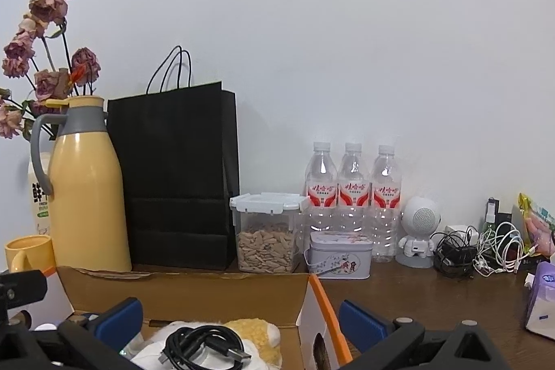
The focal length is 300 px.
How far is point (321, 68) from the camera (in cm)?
52.1
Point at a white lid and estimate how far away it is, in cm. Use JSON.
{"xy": [325, 241], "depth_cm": 47.7}
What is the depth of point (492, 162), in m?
0.48
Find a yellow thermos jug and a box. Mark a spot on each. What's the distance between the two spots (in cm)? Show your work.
Yellow thermos jug: at (82, 188), depth ≈ 41.2 cm
Box: at (266, 221), depth ≈ 47.8 cm
Offset across the image ≈ 28.7 cm
Depth offset = 47.8 - 41.2 = 6.6 cm
Distance = √(offset across the image² + depth offset²) = √(28.7² + 6.6²) = 29.4 cm
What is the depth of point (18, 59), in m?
0.43
